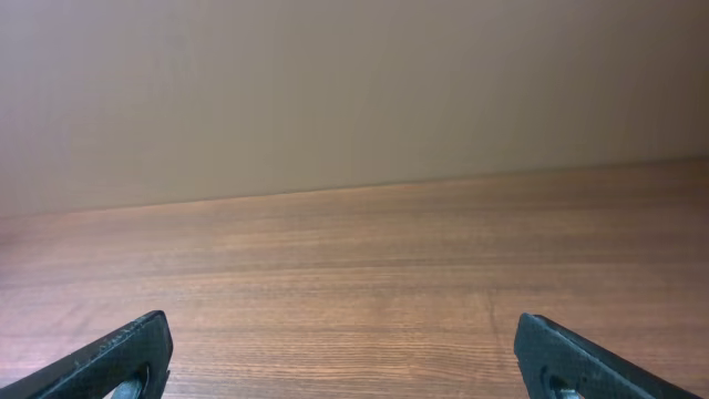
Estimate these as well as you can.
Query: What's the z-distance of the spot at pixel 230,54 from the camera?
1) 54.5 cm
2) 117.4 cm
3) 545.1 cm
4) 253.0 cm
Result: 1
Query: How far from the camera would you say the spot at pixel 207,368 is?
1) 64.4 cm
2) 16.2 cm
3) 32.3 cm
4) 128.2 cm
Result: 3
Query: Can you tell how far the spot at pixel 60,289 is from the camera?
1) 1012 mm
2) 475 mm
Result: 2
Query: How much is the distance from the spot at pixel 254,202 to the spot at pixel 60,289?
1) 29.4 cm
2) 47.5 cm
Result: 1
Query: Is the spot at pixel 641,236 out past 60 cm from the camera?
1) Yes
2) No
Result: 2
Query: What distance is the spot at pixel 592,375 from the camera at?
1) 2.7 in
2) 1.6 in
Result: 1
